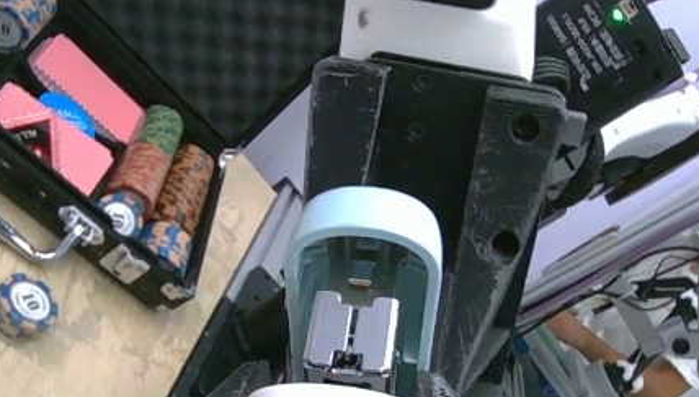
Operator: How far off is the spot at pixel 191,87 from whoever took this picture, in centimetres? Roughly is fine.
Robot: 70 centimetres.
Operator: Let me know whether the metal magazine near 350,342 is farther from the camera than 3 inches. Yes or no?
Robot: Yes.
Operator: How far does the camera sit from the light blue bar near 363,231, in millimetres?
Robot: 123 millimetres.
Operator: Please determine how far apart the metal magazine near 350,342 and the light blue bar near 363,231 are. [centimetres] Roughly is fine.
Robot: 2 centimetres.
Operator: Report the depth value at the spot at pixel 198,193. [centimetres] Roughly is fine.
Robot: 63 centimetres.
